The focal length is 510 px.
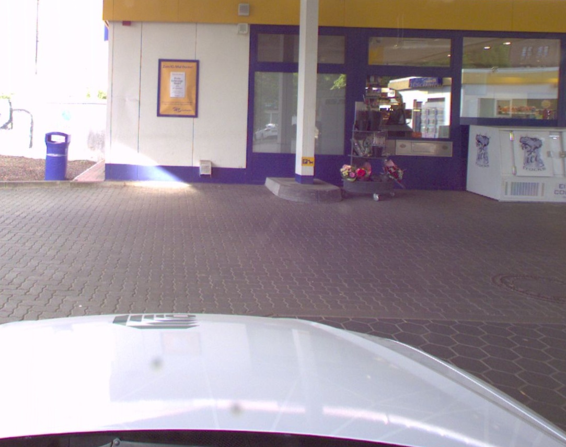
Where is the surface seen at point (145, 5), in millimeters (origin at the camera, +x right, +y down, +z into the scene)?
(-2414, -3822, 8398)

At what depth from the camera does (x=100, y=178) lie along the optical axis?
8.96 metres

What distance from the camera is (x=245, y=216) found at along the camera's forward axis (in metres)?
7.15

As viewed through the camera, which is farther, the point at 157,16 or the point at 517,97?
the point at 517,97

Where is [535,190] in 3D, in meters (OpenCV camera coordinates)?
(3.91, -0.62, 9.67)

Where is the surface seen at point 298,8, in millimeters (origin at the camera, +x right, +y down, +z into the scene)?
(300, -3770, 8965)

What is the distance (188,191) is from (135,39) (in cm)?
293

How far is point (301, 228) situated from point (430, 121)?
4.97 meters

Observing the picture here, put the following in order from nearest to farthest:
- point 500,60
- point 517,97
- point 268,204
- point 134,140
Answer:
point 268,204 → point 134,140 → point 500,60 → point 517,97

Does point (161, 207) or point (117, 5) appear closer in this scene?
point (161, 207)

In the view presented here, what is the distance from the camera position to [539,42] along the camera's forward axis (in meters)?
11.3

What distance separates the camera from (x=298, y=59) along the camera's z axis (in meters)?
8.69

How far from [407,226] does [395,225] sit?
161 mm

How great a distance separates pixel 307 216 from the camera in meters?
7.30

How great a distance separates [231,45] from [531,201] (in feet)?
18.0

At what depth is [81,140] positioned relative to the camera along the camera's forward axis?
13324mm

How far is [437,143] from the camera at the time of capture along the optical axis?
10.2m

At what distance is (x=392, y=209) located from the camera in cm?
820

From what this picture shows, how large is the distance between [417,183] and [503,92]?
6935 mm

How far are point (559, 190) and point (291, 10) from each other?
521 cm

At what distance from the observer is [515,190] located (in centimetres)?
960

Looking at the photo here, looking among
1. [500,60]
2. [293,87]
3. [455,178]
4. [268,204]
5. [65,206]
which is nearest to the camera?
[65,206]
